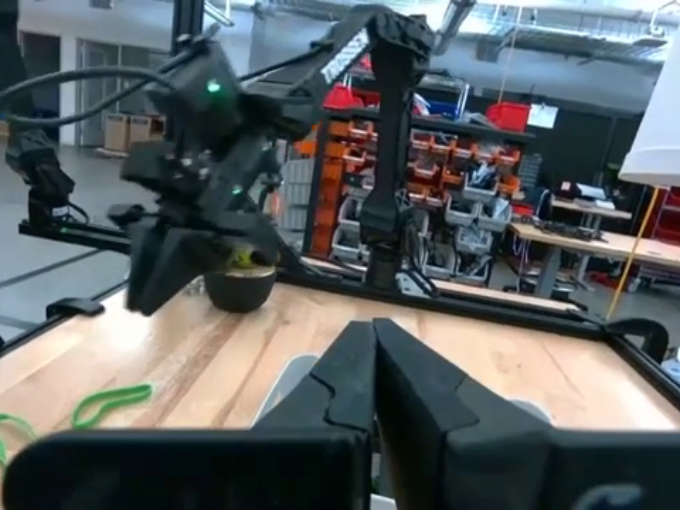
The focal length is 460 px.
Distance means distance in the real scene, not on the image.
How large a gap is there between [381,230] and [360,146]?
183.0 centimetres

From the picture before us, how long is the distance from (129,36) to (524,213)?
14.314 ft

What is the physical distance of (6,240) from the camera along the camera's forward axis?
3128mm

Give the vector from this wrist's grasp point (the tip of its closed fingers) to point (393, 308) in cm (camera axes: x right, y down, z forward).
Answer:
(7.5, 6.4, 60.7)

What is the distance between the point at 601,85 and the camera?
4359 mm

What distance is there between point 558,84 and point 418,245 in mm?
4440

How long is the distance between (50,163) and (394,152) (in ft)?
1.87

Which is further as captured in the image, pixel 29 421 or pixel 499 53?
pixel 499 53

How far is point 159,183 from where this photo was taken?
0.38 m

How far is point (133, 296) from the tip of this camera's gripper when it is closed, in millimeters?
335

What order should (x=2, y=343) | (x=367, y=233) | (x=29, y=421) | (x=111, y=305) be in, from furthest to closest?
(x=367, y=233)
(x=111, y=305)
(x=2, y=343)
(x=29, y=421)

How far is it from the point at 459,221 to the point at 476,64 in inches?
116.40

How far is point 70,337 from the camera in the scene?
475mm

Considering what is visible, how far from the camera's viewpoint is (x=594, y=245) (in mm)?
2173

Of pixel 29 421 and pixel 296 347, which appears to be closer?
pixel 29 421

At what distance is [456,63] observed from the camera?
179.22 inches

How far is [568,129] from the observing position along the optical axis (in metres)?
3.65

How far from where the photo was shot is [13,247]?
3040mm

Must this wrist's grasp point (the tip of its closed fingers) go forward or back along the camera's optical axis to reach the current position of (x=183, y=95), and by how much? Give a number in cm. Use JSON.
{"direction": "forward", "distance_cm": 25.5}

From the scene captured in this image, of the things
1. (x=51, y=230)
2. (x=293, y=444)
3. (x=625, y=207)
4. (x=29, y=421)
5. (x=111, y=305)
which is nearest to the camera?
(x=293, y=444)

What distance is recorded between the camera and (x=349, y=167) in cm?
248.2

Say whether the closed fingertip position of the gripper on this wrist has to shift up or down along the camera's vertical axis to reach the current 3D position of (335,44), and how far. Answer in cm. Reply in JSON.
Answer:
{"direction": "up", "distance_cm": 24.7}

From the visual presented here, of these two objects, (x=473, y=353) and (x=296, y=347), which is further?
(x=473, y=353)

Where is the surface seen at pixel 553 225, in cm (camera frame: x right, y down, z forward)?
(115.7, -15.8, 252.0)

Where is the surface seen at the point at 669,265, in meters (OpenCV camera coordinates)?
(1.534, 0.050, 2.167)

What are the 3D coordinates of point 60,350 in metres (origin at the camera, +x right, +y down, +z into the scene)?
(-0.282, 0.096, 0.448)

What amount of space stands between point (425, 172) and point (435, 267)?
48.1cm
